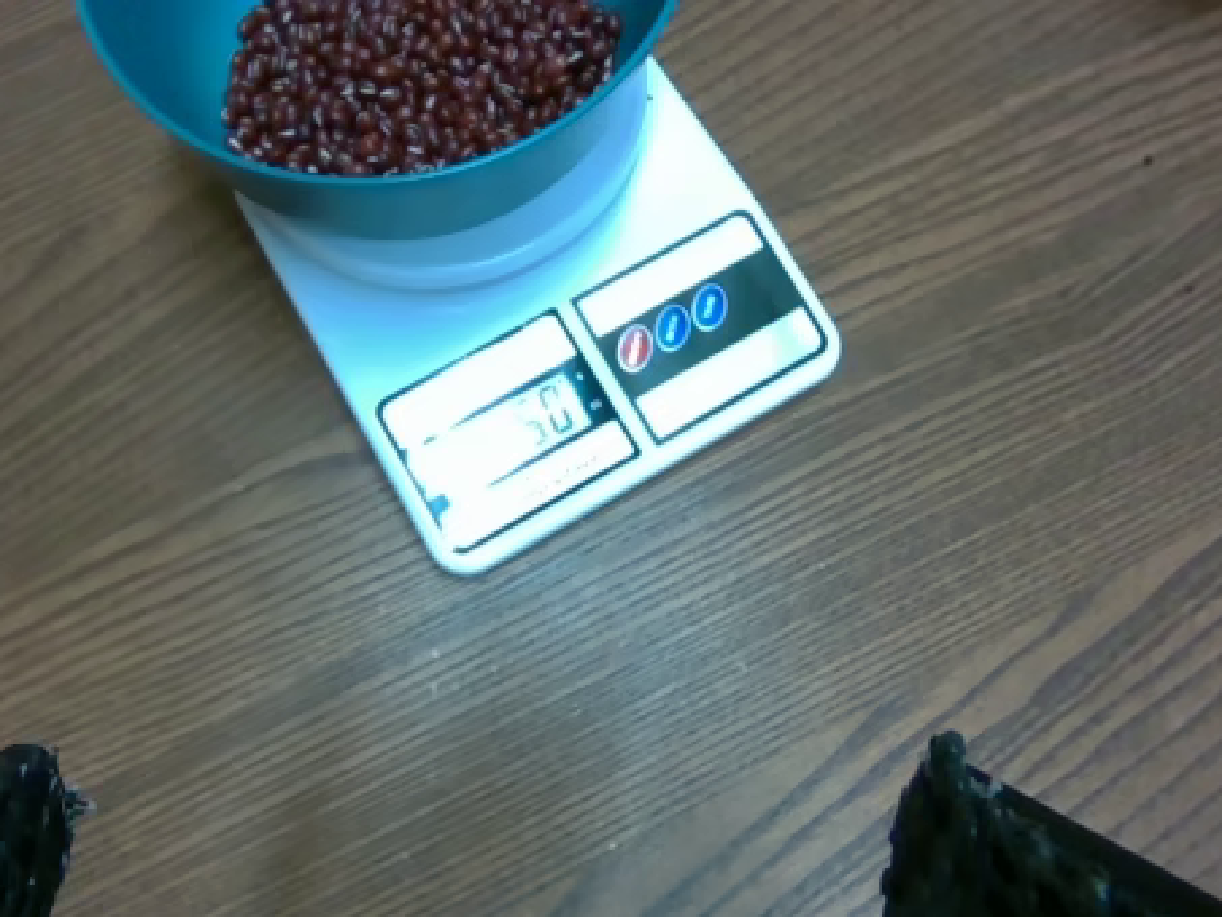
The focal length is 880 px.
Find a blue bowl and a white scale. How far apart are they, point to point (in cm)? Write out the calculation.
Blue bowl: pixel (163, 41), depth ≈ 25.7 cm
White scale: pixel (554, 346), depth ≈ 28.4 cm
Gap across the image ≈ 14.5 cm
Depth gap = 28.4 - 25.7 = 2.7 cm
Straight-line distance = sqrt(gap across the image^2 + depth gap^2) = sqrt(14.5^2 + 2.7^2) = 14.7 cm
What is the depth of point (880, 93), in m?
0.326
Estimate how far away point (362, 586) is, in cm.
28.8
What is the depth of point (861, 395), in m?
0.298
